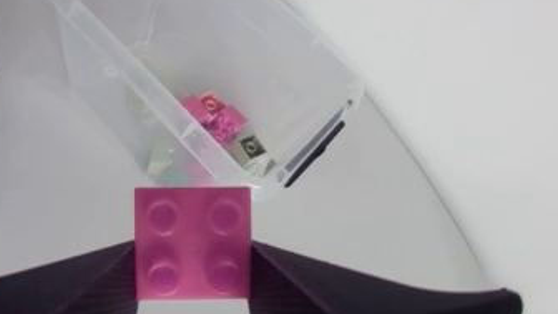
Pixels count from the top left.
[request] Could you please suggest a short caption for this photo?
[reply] Pink brick held above a clear bin
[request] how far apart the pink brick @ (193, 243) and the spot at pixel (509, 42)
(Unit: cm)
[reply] 53.8 centimeters
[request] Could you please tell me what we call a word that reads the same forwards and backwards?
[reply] A palindrome
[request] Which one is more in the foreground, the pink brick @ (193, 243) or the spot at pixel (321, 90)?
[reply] The pink brick @ (193, 243)
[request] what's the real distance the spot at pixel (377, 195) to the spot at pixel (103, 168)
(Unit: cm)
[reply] 38.6 centimeters
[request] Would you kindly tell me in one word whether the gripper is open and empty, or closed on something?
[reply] Closed
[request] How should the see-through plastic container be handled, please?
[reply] Keep it upright and steady so that the small pieces inside don't spill out.
